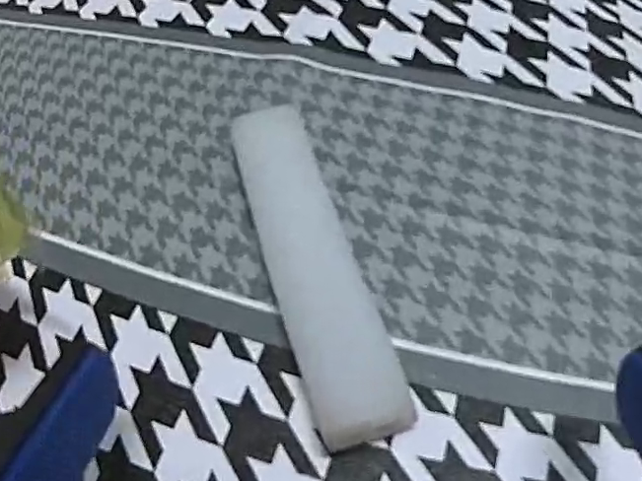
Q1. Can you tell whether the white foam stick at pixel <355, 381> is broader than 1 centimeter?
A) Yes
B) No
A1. A)

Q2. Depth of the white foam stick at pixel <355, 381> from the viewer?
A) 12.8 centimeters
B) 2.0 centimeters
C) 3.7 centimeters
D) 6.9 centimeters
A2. A)

